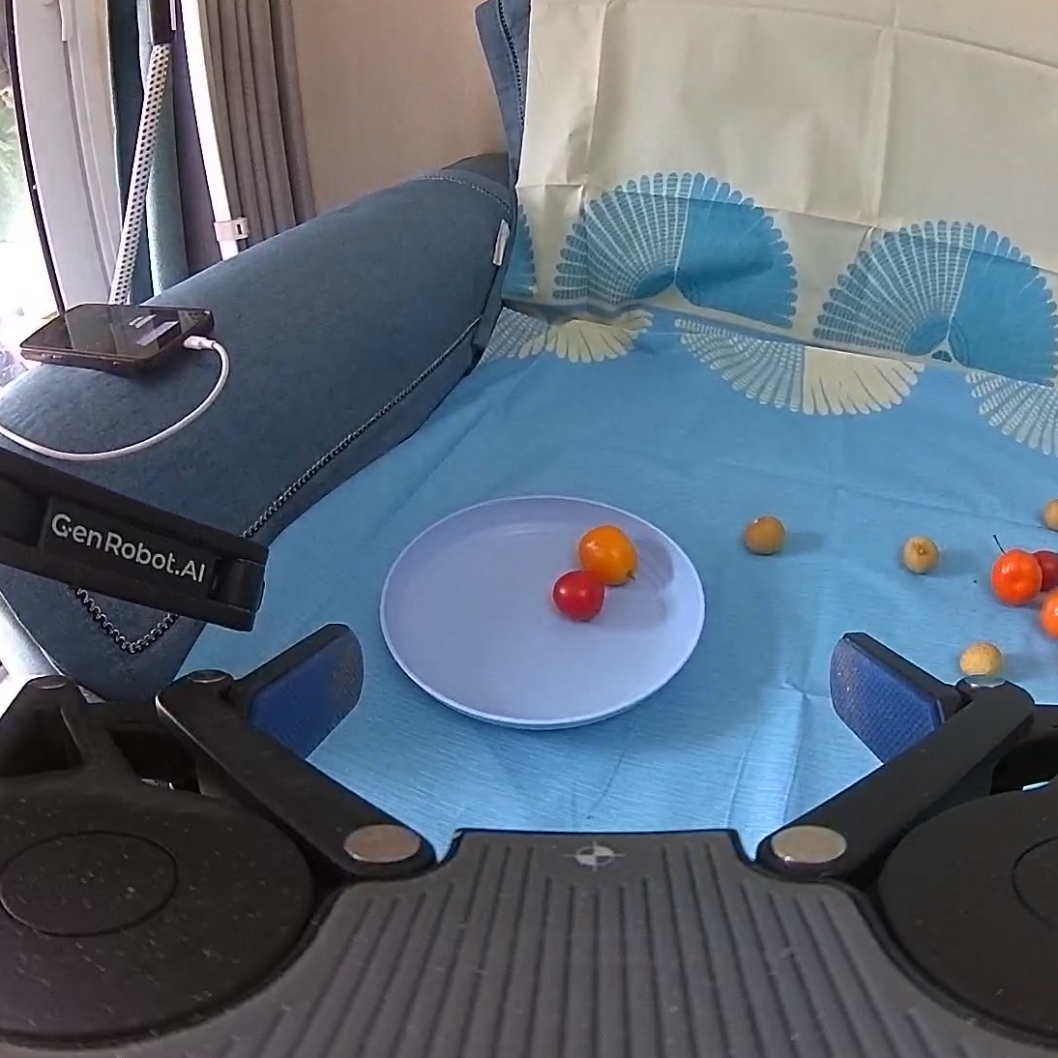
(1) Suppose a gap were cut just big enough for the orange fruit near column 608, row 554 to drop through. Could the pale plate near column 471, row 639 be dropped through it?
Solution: no
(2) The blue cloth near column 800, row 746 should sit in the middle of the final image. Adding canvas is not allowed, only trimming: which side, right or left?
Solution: left
